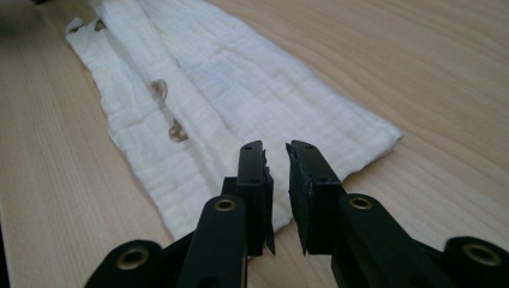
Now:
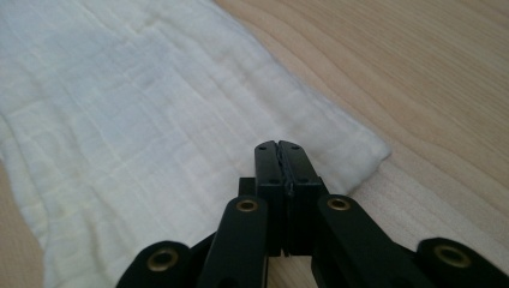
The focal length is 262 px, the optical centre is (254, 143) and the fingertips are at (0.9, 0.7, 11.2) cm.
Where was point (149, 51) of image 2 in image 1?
[219, 71]
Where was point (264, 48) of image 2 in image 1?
[307, 68]
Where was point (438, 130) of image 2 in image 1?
[435, 122]
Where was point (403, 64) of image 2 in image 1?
[406, 78]
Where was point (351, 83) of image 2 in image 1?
[369, 90]
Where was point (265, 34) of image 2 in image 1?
[303, 59]
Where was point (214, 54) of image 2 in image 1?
[269, 72]
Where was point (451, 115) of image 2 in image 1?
[444, 112]
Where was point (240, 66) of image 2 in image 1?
[290, 80]
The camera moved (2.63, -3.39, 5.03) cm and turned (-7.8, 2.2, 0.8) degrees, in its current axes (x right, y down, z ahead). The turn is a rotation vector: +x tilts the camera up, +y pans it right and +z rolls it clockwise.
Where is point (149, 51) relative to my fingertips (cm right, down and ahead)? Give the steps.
In image 1: (219, 71)
Lens distortion: small
Without the rotation = (219, 71) rotated by (7.8, -2.2, -0.8) degrees = (205, 31)
Disparity in x = 205 - 149 = 56 px
Pixels from centre = 205 - 254 = -49 px
Depth = (focal length * move right - pixels from centre * move ahead) / disparity = (262 * 2.63 - (-49) * 5.03) / 56 = (689.06 - (-246.47)) / 56 = 935.53 / 56 = 16.7 cm
Right of the camera = (x - centre x) * depth / focal length = (149 - 254) * 16.7 / 262 = -6.7 cm
Down from the camera = (y - centre y) * depth / focal length = (51 - 143) * 16.7 / 262 = -5.9 cm
Offset = (right, down, depth) - fingertips = (-6.7, -5.9, 16.7) - (0.9, 0.7, 11.2) = (-7.6, -6.6, 5.5) cm
Is that point where the fingertips would close? no
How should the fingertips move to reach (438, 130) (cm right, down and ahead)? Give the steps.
In image 1: (435, 122)
Lens distortion: small
Without the rotation = (435, 122) rotated by (7.8, -2.2, -0.8) degrees = (424, 84)
Disparity in y = 84 - 130 = -46 px
Pixels from centre = 84 - 143 = -59 px
Depth = (focal length * move down - pixels from centre * move ahead) / disparity = (262 * (-3.39) - (-59) * 5.03) / (-46) = (-888.18 - (-296.77)) / (-46) = -591.41 / (-46) = 12.9 cm
Right of the camera = (x - centre x) * depth / focal length = (438 - 254) * 12.9 / 262 = 9.1 cm
Down from the camera = (y - centre y) * depth / focal length = (130 - 143) * 12.9 / 262 = -0.6 cm
Offset = (right, down, depth) - fingertips = (9.1, -0.6, 12.9) - (0.9, 0.7, 11.2) = (8.2, -1.3, 1.7) cm
Is that point where the fingertips would close? no
